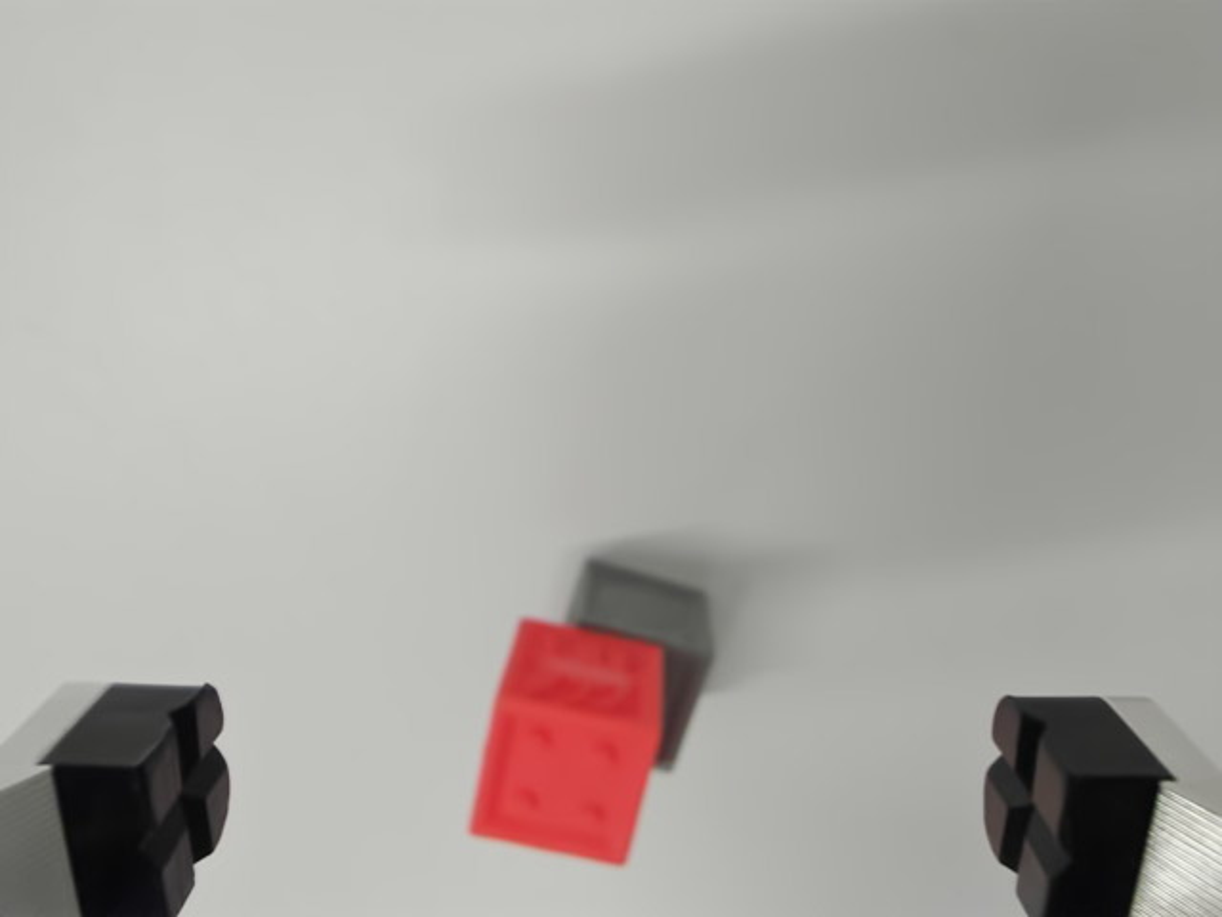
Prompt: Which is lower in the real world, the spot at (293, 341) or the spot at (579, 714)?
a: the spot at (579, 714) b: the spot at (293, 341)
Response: b

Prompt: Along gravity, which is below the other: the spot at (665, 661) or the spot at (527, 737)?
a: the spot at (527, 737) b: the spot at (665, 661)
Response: b

